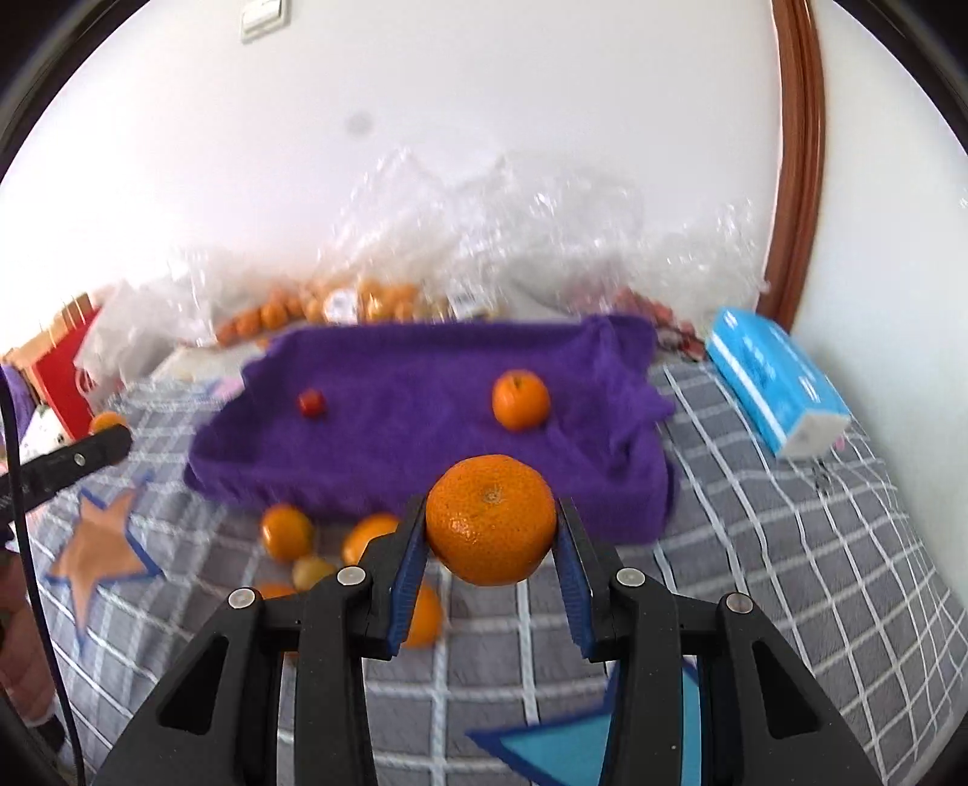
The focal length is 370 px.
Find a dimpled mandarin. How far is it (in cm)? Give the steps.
Position in the image: (492, 520)
Edges: (425, 520), (556, 520)
Size in pixels = 556 - 425 = 131 px
True size ≈ 3.7 cm
Depth = focal length * true size / size in pixels = 370 * 3.7 / 131 = 10.5 cm
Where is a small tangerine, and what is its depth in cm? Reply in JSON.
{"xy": [520, 399], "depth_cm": 26.3}
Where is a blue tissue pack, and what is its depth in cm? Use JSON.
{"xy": [774, 387], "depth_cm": 24.3}
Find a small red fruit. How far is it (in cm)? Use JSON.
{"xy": [311, 404], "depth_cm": 28.3}
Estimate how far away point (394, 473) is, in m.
0.25
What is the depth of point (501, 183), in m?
0.41
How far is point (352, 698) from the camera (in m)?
0.04
